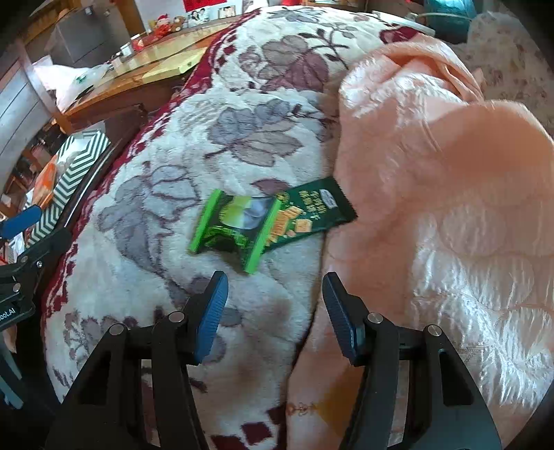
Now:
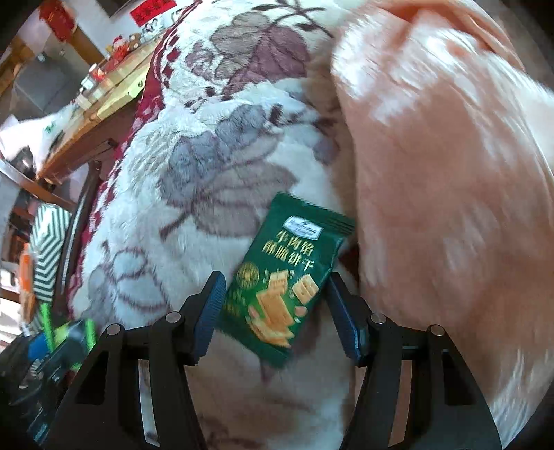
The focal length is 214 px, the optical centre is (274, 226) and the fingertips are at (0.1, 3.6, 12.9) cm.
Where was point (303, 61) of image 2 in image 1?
[323, 81]
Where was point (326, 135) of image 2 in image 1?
[326, 128]
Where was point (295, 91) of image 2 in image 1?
[312, 100]
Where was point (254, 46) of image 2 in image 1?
[292, 62]
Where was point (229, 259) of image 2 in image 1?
[252, 176]
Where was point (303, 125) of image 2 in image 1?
[313, 119]
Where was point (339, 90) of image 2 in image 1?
[340, 102]
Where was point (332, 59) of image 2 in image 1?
[342, 82]
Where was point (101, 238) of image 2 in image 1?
[142, 159]
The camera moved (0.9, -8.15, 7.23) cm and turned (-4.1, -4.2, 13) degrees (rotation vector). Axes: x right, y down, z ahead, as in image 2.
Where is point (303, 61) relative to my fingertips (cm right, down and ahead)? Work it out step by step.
Match in image 1: (323, 81)
Lens distortion: too large to triangulate
Depth by eye ≈ 19.3 cm
Right of the camera ≈ 3.4 cm
Down from the camera ≈ -19.3 cm
From the fingertips = (right, down, depth) - fingertips = (3.4, -19.3, 19.3) - (0.1, 3.6, 12.9) = (3.3, -22.9, 6.4) cm
Between the fingers? no
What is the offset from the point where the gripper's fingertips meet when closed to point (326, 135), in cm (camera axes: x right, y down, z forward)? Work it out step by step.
Match in image 1: (326, 128)
Lens distortion: too large to triangulate
Depth by eye ≈ 15.8 cm
Right of the camera ≈ 4.2 cm
Down from the camera ≈ -7.4 cm
From the fingertips = (right, down, depth) - fingertips = (4.2, -7.4, 15.8) - (0.1, 3.6, 12.9) = (4.1, -11.0, 2.9) cm
Between the fingers? no
